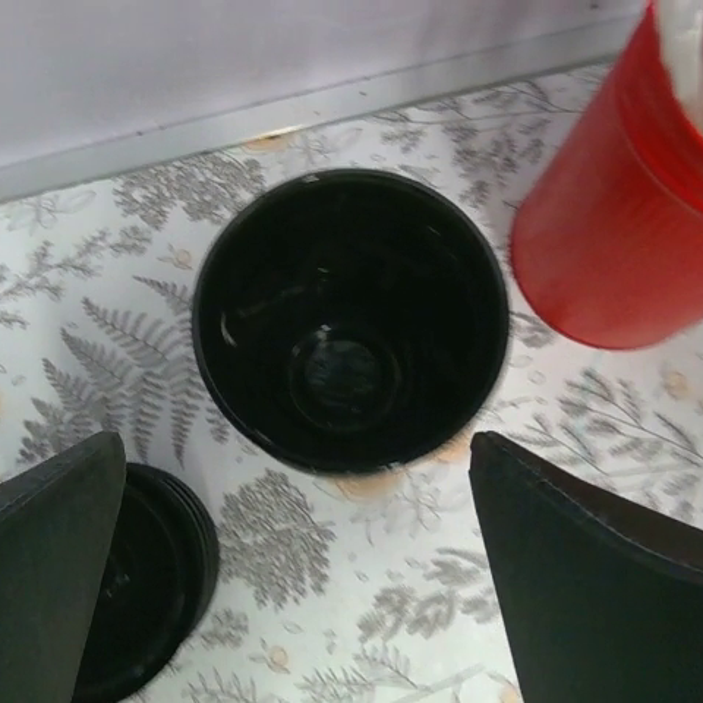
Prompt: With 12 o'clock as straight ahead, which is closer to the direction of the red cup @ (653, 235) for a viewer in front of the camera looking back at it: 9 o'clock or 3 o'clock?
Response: 9 o'clock

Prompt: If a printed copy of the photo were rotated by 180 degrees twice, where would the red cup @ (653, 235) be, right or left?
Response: Right

